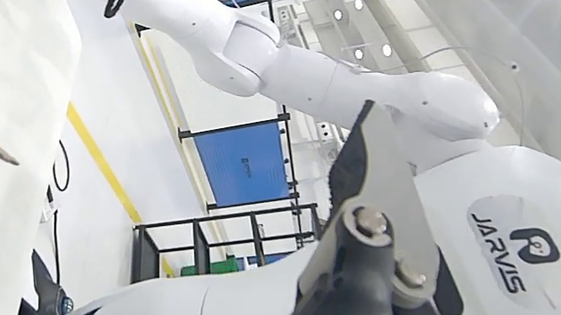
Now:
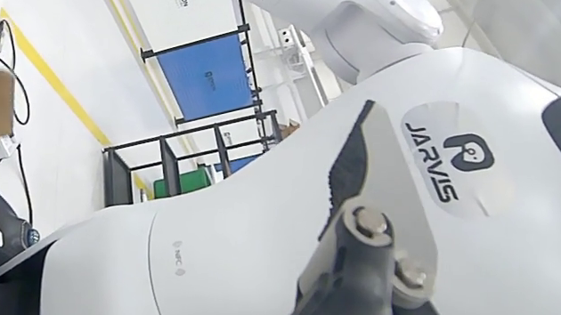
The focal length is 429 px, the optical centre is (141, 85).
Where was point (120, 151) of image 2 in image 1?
[151, 230]
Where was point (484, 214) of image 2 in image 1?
[551, 306]
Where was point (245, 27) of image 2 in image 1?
[285, 116]
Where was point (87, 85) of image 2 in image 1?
[125, 159]
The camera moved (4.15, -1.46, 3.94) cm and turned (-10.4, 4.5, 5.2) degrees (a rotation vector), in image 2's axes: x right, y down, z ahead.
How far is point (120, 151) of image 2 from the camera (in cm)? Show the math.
In image 1: (151, 230)
Lens distortion: small
Corrected for the turn = (151, 230) rotated by (10.4, -4.5, -5.2) degrees = (127, 148)
Disparity in x = 127 − 120 = 7 px, too small to triangulate
Estimated depth ≈ 284.8 cm
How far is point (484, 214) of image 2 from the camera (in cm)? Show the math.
In image 1: (551, 306)
Lens distortion: too large to triangulate
Estimated depth ≈ 30.4 cm
